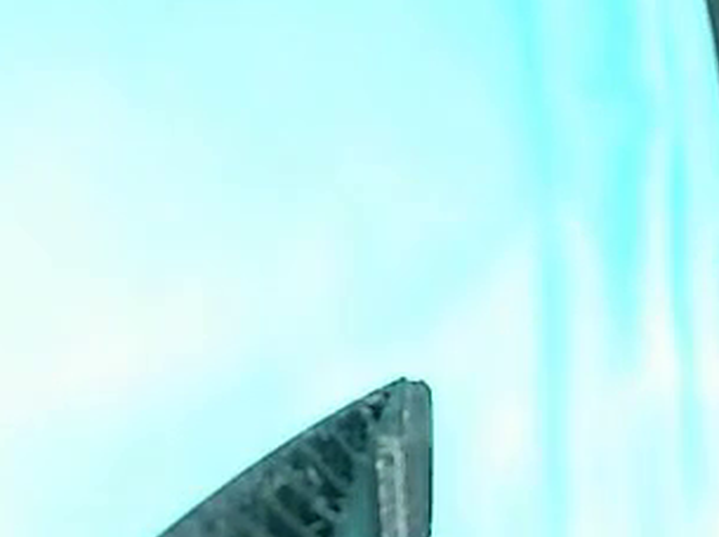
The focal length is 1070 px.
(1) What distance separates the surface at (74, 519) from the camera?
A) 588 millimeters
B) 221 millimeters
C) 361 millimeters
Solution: B) 221 millimeters
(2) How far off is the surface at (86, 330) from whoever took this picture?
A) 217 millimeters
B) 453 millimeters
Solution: A) 217 millimeters
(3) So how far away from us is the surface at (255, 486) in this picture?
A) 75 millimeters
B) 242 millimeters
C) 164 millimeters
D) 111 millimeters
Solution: D) 111 millimeters
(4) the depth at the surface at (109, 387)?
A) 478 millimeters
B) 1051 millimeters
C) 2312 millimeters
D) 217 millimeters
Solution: D) 217 millimeters
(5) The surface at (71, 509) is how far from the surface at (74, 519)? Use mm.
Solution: 2 millimeters.
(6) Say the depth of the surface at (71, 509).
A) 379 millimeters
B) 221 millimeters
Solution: B) 221 millimeters
